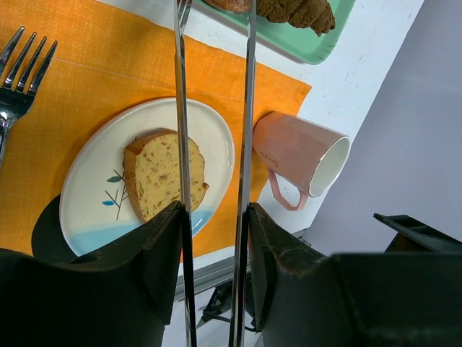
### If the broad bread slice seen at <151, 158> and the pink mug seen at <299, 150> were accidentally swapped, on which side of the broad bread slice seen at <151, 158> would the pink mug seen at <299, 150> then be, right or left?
Left

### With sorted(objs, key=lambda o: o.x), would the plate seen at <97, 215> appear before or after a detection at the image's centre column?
Before

